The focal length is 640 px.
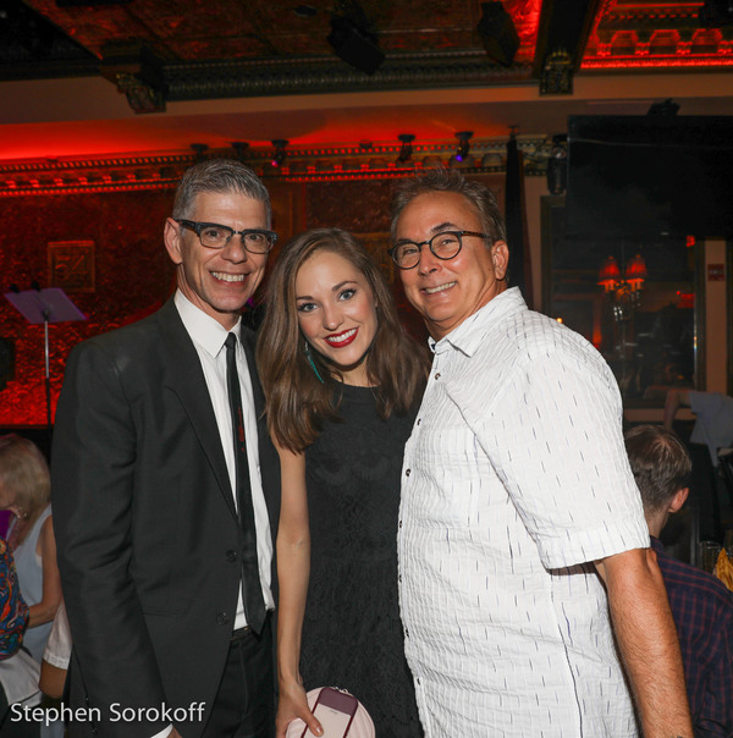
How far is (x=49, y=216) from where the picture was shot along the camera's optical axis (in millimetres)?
8047

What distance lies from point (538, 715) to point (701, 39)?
5703 millimetres

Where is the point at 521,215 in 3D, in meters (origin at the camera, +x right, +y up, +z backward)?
(1.48, 1.47, -6.11)

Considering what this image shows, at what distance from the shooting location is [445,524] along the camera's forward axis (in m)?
1.33

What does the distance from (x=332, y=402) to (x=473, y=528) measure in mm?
880

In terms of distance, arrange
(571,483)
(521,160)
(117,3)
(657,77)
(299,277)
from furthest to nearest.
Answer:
(521,160), (657,77), (117,3), (299,277), (571,483)

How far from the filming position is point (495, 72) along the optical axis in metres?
5.56

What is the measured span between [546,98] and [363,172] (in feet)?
8.53

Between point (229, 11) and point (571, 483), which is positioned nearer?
point (571, 483)

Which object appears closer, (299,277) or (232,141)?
(299,277)

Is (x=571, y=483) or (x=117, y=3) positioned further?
(x=117, y=3)

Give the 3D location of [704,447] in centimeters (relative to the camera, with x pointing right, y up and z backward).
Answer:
(282, -66, -531)

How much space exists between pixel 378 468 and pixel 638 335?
6.23 meters

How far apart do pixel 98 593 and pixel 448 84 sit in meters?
5.38

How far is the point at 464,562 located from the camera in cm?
129

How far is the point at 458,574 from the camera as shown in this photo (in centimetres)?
130

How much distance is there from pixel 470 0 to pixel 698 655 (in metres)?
4.68

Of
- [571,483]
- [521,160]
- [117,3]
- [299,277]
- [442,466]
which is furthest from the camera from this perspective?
[521,160]

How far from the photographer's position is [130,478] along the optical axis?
1469 mm

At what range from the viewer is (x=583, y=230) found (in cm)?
564

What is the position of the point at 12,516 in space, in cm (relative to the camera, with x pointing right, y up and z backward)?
(-169, -70, -304)

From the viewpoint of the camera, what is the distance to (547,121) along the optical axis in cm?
618

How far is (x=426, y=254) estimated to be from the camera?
1.61m
